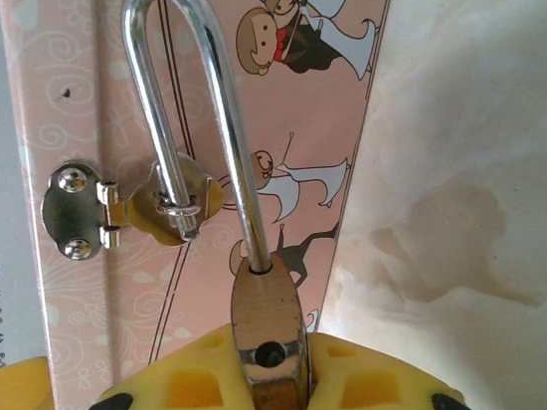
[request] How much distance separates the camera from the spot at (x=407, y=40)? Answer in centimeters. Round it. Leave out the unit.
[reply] 10
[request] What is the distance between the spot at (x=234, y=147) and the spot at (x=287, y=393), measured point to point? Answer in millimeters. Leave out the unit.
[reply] 45
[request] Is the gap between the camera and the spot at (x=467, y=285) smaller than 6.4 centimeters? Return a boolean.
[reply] False
